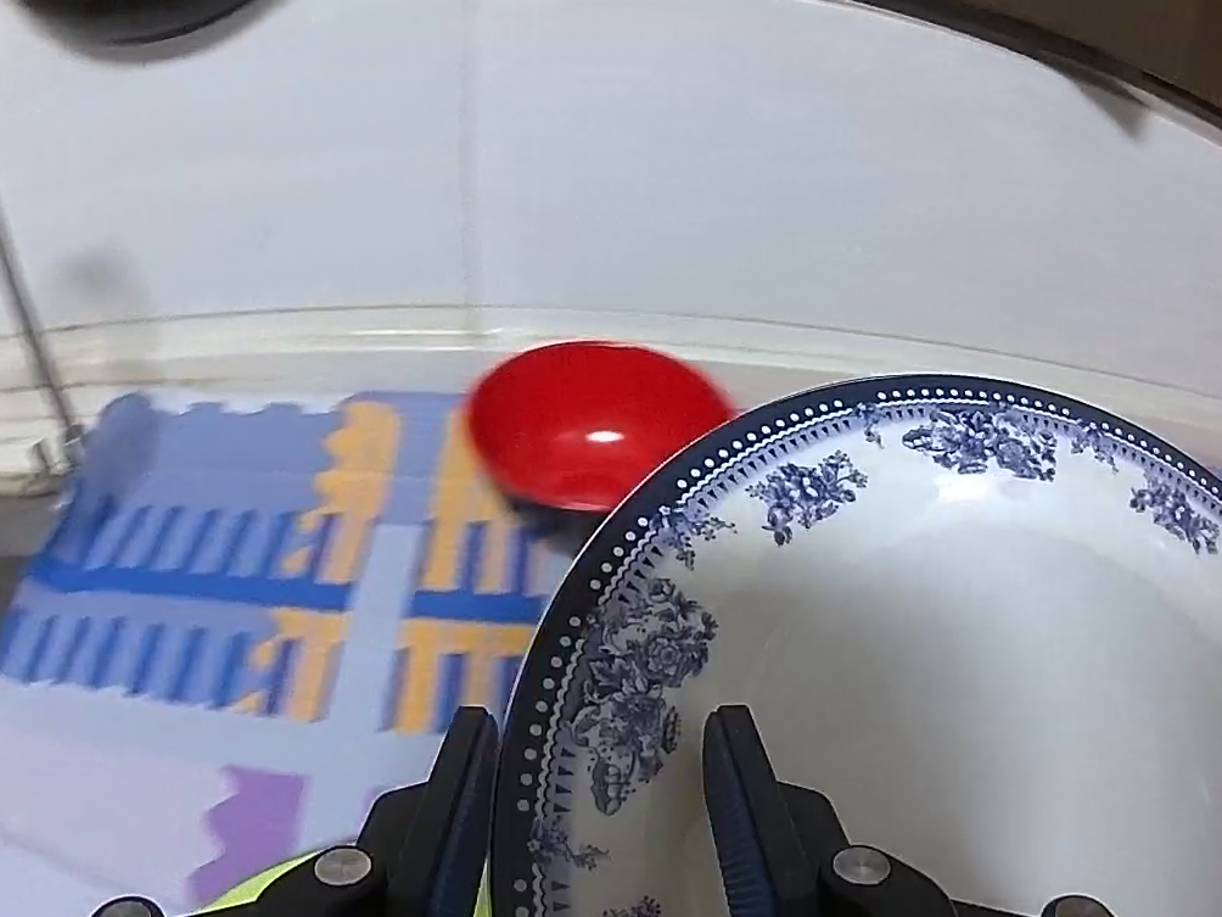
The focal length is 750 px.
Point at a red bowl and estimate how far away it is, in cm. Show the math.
Position in the image: (572, 426)
Edge pixels: (495, 483), (662, 354)
Size in the image = √((662 - 495)² + (483 - 354)²) = 211 px
Physical size ≈ 10.2 cm
Distance = focal length × physical size / size in the image = 750 × 10.2 / 211 = 36.3 cm
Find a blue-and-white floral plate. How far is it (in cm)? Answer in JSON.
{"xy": [985, 619], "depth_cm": 14.5}
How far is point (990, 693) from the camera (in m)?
0.139
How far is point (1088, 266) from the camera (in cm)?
35.9
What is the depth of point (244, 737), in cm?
26.8
